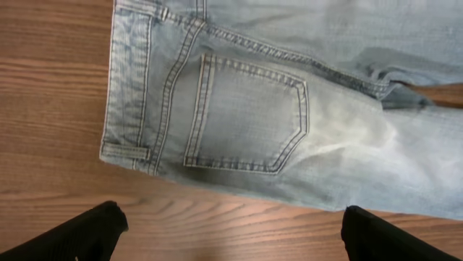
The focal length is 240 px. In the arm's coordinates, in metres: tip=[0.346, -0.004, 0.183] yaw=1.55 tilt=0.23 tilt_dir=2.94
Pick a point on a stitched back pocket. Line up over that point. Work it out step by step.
Stitched back pocket: at (249, 126)
Where the gripper would land: (225, 123)
Error right in the picture ≈ 0.029 m
Error up in the picture ≈ -0.003 m
Picture right, in the arm's axes = (cos(yaw), sin(yaw)) = (cos(1.55), sin(1.55)) = (0.021, 1.000)
Picture up, in the arm's axes = (-sin(yaw), cos(yaw)) = (-1.000, 0.021)
Move = error right * picture right + error up * picture up = 0.029 * (0.021, 1.000) + (-0.003) * (-1.000, 0.021) = (0.004, 0.029) m
Goal = tip + move = (0.346, -0.004) + (0.004, 0.029) = (0.350, 0.025) m
Length of the move = sqrt(0.004^2 + 0.029^2) = 0.029 m
Lined up before the move (within 0.02 m)? 0.029 >= 0.02, so no
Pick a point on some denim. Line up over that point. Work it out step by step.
Denim: at (264, 109)
Where the gripper would land: (225, 123)
Error right in the picture ≈ 0.045 m
Error up in the picture ≈ 0.017 m
Picture right, in the arm's axes = (cos(yaw), sin(yaw)) = (cos(1.55), sin(1.55)) = (0.021, 1.000)
Picture up, in the arm's axes = (-sin(yaw), cos(yaw)) = (-1.000, 0.021)
Move = error right * picture right + error up * picture up = 0.045 * (0.021, 1.000) + 0.017 * (-1.000, 0.021) = (-0.016, 0.045) m
Goal = tip + move = (0.346, -0.004) + (-0.016, 0.045) = (0.330, 0.041) m
Length of the move = sqrt((-0.016)^2 + 0.045^2) = 0.048 m
Lined up before the move (within 0.02 m)? 0.048 >= 0.02, so no
